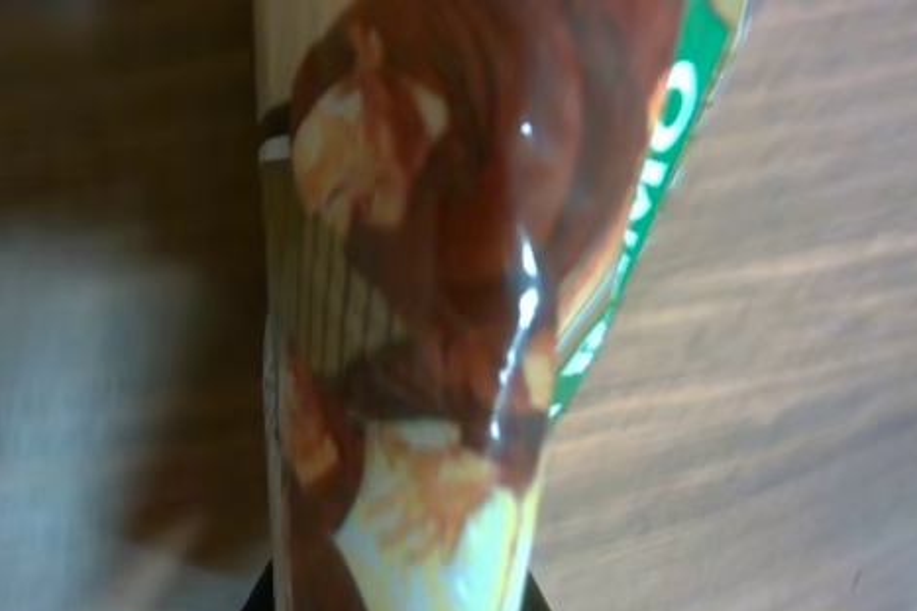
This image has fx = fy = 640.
[request] Is the packet at (468, 128) less than 0.05 m from where the fingers end? Format: JSON
[reply] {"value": false}
